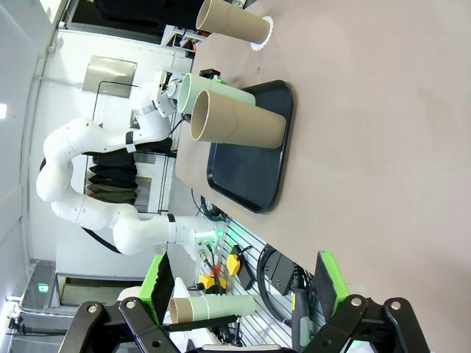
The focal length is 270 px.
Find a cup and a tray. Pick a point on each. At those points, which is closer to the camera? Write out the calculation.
Cup: at (223, 119), depth ≈ 40.2 cm
Tray: at (244, 173), depth ≈ 59.7 cm
Comparison: 40.2 < 59.7
Closer: cup
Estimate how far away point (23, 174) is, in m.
3.14
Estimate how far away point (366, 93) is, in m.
0.32
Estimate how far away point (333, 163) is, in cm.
37.2
